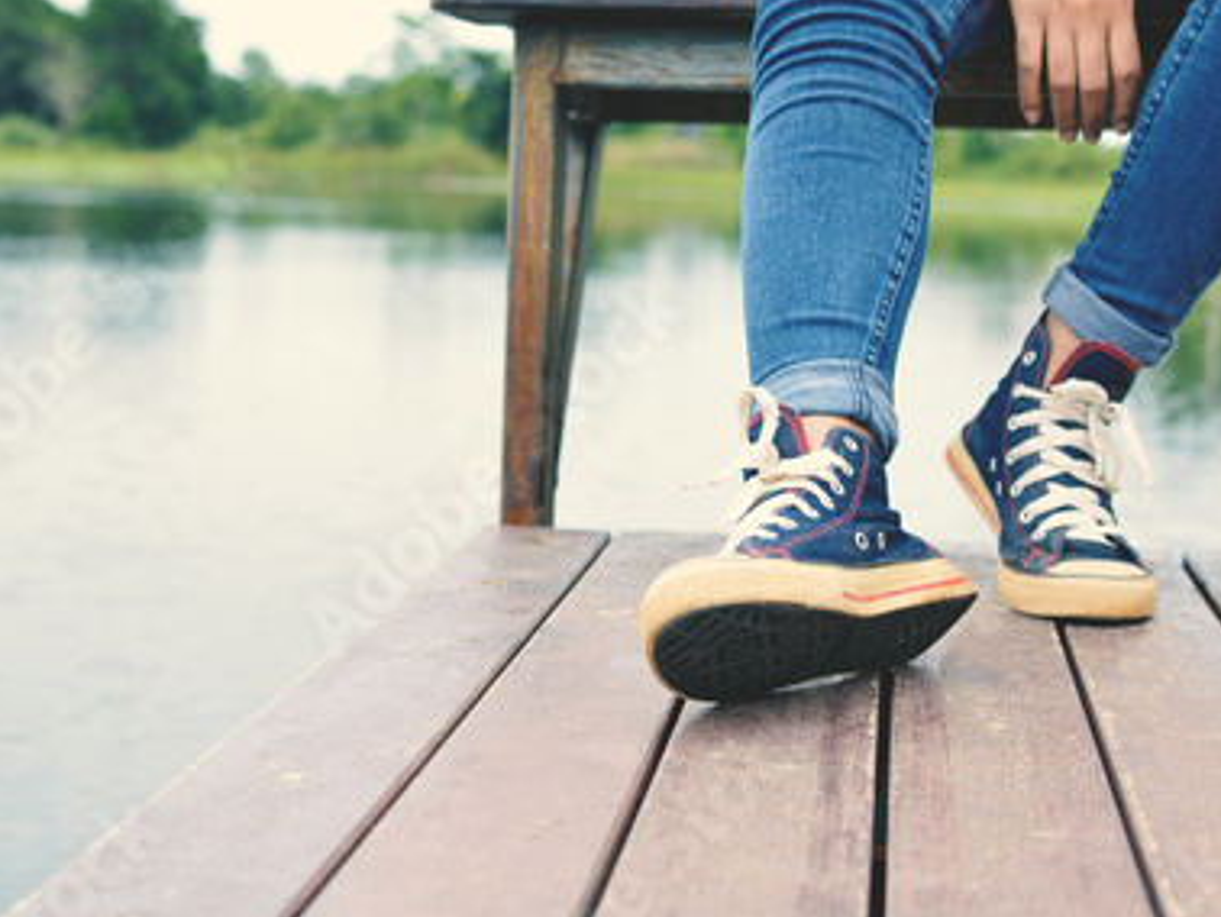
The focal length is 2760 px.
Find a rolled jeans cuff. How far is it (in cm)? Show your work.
Location: (841, 395)
Endpoints: (773, 372), (896, 418)
Apparent size = sqrt((896 - 773)**2 + (418 - 372)**2) = 131 px
Physical size ~ 8.7 cm
Distance = focal length * physical size / apparent size = 2760 * 8.7 / 131 = 183.3 cm
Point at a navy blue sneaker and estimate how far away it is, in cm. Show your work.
Location: (799, 573)
Endpoints: (657, 673), (893, 511)
Apparent size = sqrt((893 - 657)**2 + (673 - 511)**2) = 286 px
Physical size ~ 18.5 cm
Distance = focal length * physical size / apparent size = 2760 * 18.5 / 286 = 178.5 cm
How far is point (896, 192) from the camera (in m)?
1.878
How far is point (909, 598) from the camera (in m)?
1.821
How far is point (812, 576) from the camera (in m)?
1.753
